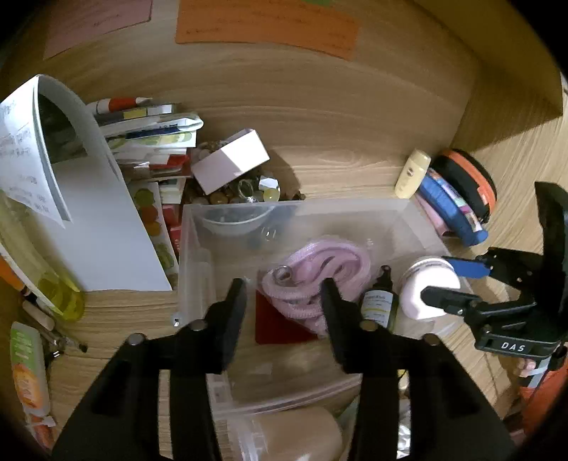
The surface at [296, 380] sits 6.2 inches from the camera.
The photo places the surface at [267, 265] at a depth of 9.3 inches.
The camera is separated from the surface at [320, 135] by 11.1 inches.
Judging by eye, the surface at [282, 325] is 7.2 inches from the camera.
Looking through the camera, the surface at [345, 226] is about 9.8 inches away.
Of the surface at [344, 264] and the surface at [279, 396], the more distant from the viewpoint is the surface at [344, 264].
